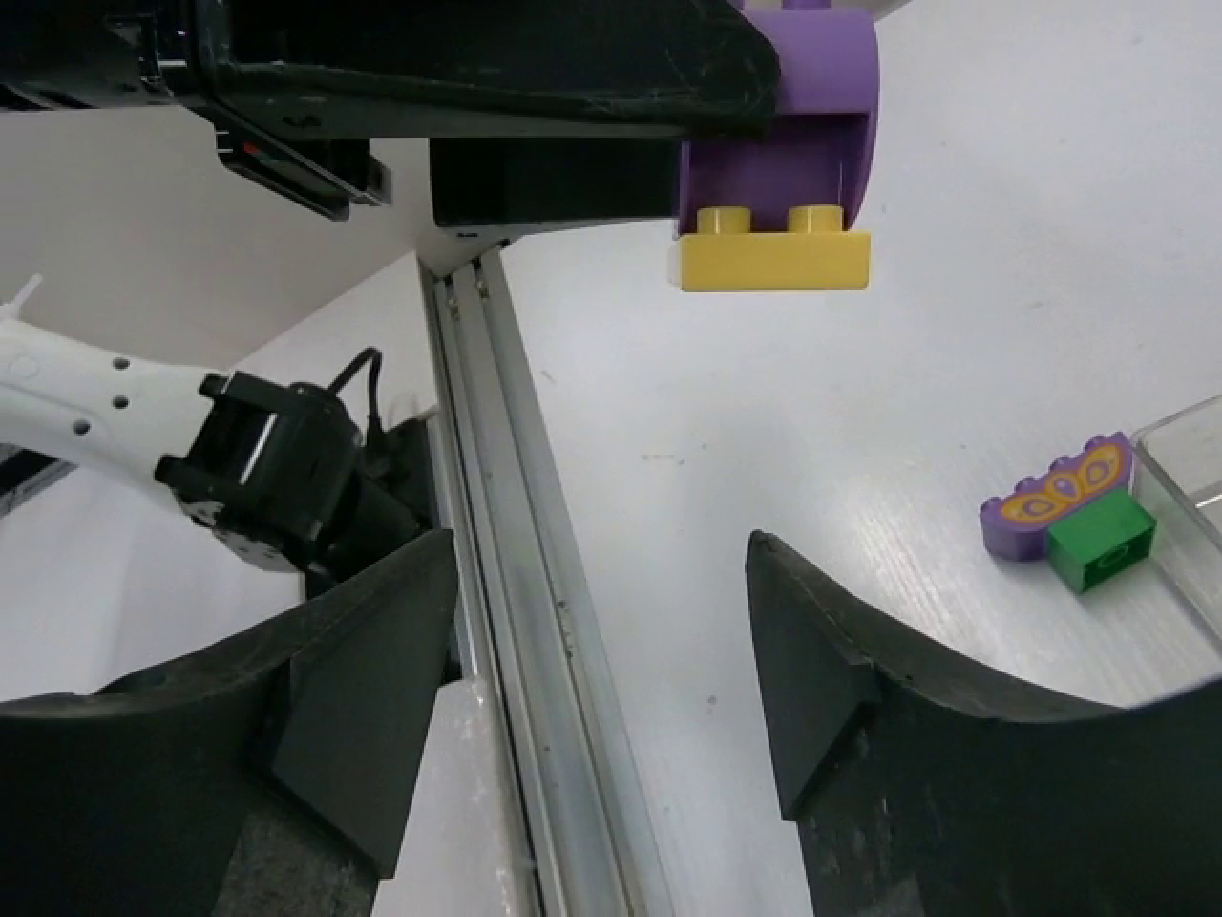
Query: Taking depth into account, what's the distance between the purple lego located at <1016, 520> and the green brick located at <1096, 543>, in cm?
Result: 2.8
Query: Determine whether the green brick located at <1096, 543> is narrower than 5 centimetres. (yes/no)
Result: Yes
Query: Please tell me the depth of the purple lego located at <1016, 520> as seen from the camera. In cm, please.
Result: 29.3
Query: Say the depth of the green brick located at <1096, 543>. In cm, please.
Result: 27.6
